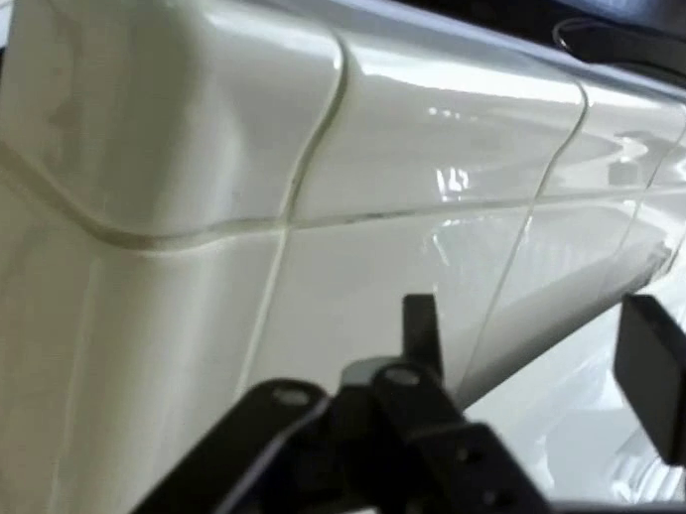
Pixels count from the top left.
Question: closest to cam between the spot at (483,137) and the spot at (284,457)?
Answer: the spot at (284,457)

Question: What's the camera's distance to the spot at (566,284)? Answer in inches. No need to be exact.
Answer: about 16 inches

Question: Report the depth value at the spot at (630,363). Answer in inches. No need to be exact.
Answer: about 6 inches

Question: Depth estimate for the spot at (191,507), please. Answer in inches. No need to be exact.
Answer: about 4 inches

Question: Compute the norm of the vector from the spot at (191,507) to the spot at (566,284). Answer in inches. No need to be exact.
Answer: about 13 inches

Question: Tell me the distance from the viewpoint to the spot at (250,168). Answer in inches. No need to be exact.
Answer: about 7 inches

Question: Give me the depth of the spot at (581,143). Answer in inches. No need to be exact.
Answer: about 12 inches

